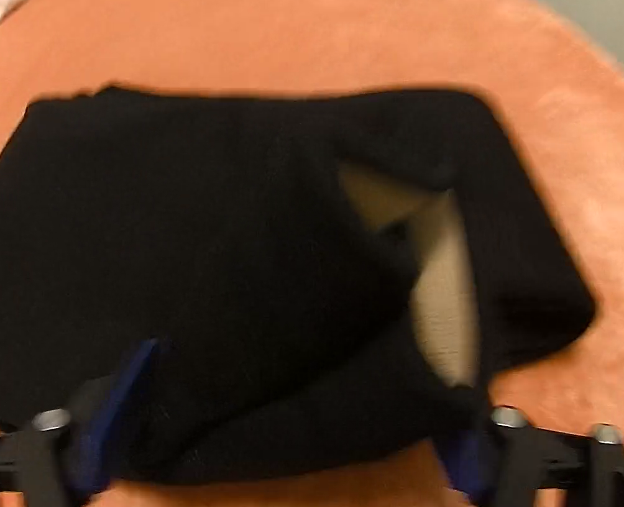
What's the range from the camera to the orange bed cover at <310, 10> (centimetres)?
41.1
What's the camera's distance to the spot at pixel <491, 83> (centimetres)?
31.5
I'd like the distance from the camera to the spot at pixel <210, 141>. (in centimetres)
21.5
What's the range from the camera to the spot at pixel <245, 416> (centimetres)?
11.4
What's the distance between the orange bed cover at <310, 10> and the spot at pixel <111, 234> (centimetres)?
38.7
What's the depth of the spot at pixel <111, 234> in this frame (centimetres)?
18.2
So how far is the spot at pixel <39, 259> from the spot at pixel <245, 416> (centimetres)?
14.8
